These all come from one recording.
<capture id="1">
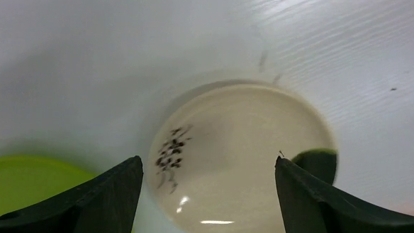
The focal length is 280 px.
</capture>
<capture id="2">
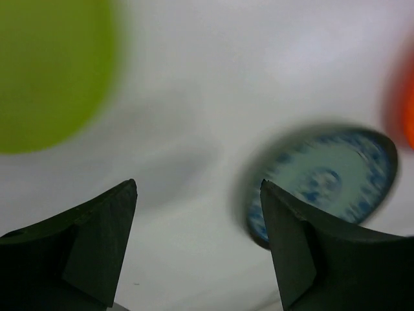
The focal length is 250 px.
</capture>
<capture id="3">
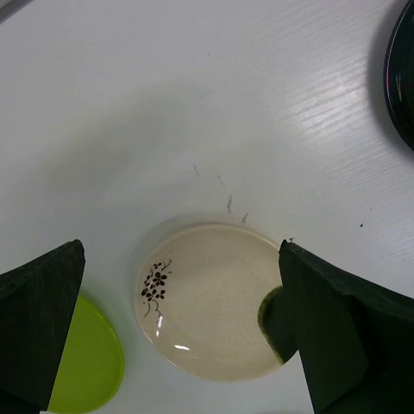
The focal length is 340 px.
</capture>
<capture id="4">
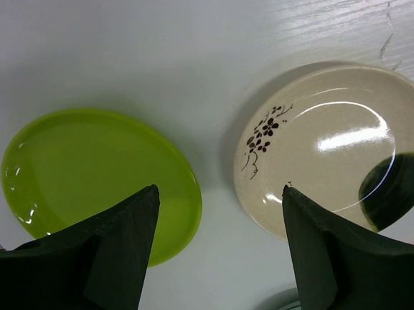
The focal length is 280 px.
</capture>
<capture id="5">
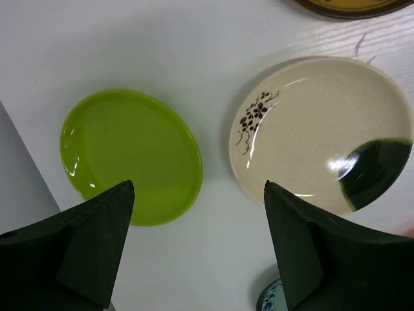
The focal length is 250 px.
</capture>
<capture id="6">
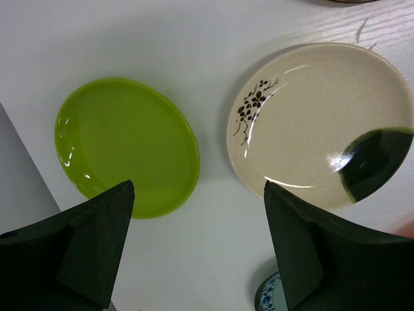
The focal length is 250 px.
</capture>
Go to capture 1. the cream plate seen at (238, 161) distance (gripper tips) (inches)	3.3
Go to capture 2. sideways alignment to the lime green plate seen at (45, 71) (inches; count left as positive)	3.4
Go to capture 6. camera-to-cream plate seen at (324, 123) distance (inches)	8.7
